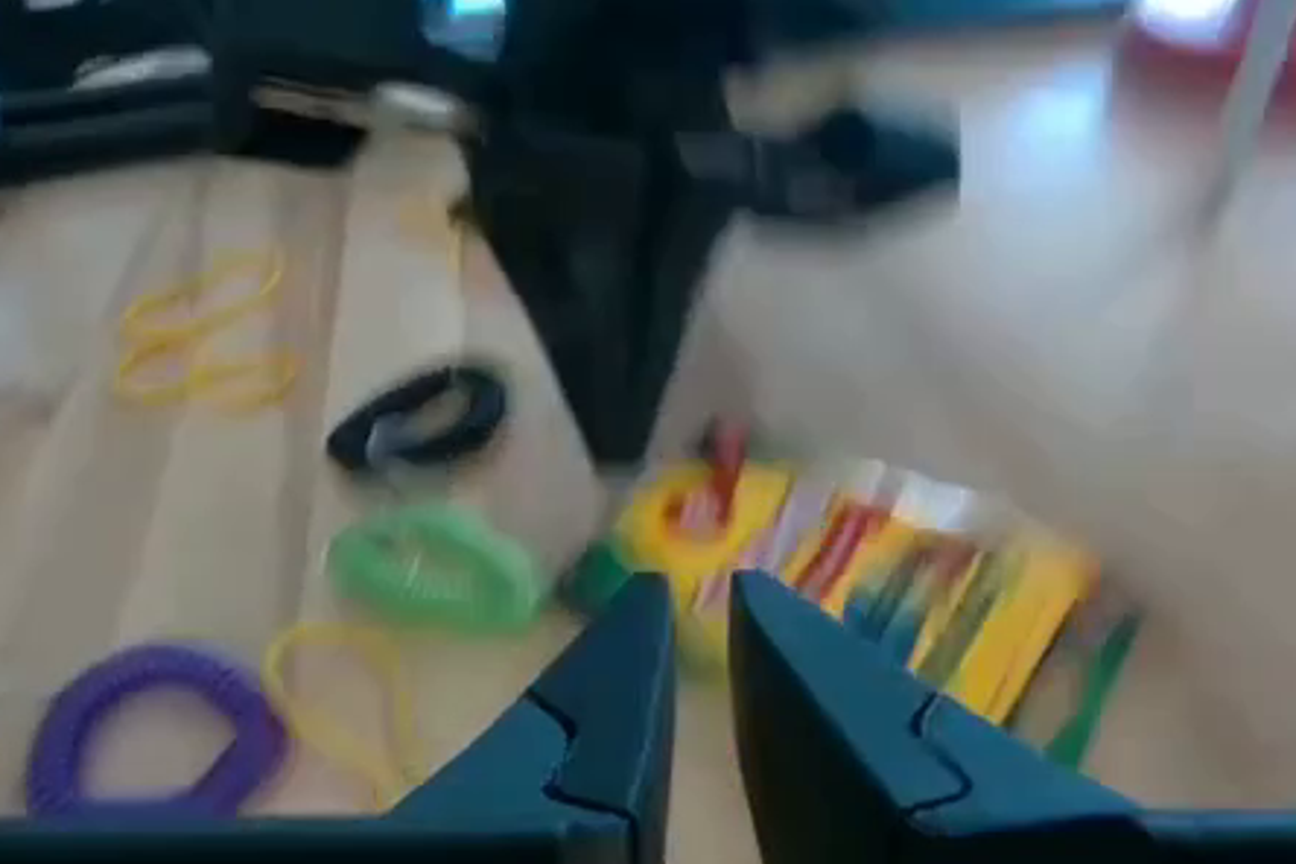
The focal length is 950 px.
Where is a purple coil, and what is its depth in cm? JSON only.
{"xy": [156, 664], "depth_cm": 21.8}
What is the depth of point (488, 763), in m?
0.07
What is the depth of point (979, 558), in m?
0.22
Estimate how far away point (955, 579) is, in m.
0.22
